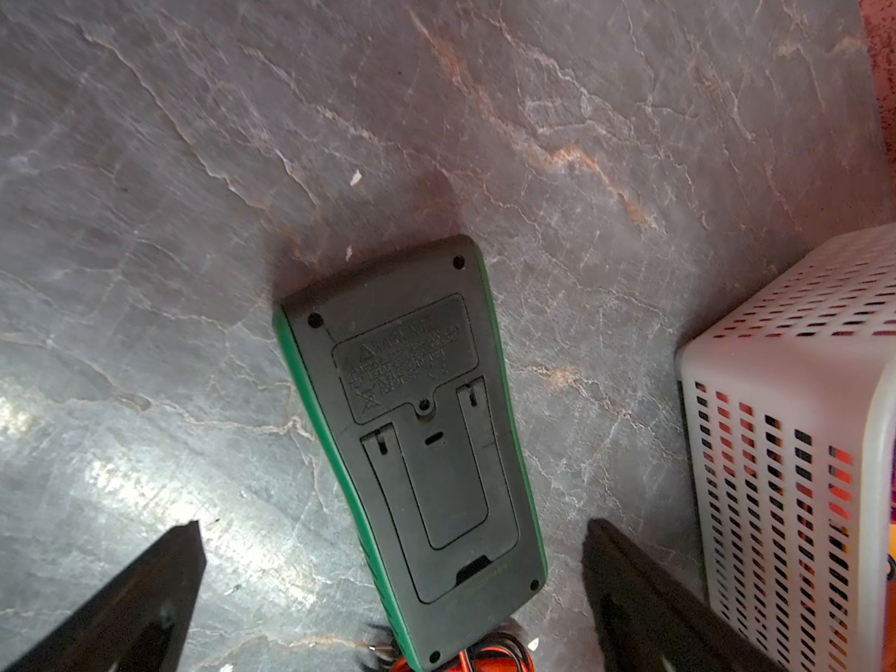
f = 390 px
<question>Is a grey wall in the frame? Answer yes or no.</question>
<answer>No</answer>
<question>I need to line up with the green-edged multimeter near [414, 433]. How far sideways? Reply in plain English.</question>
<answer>About 10 mm to the right, I think.</answer>
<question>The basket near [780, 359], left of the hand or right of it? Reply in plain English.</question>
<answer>right</answer>
